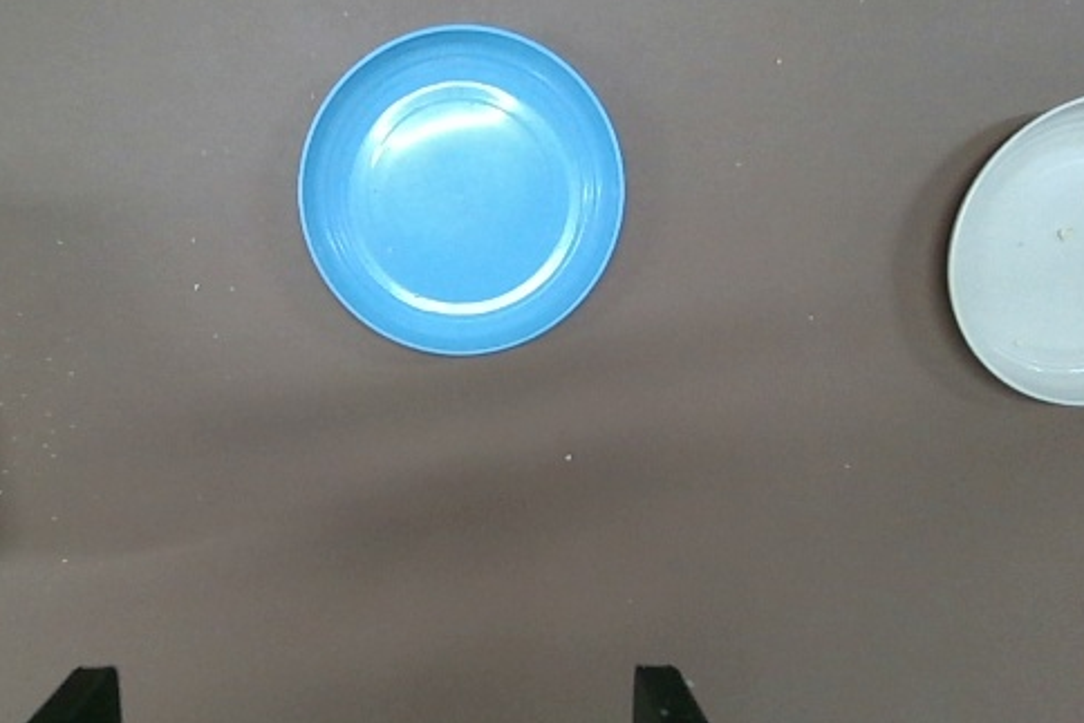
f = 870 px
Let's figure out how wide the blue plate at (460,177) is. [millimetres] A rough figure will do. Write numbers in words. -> One hundred ninety-seven millimetres
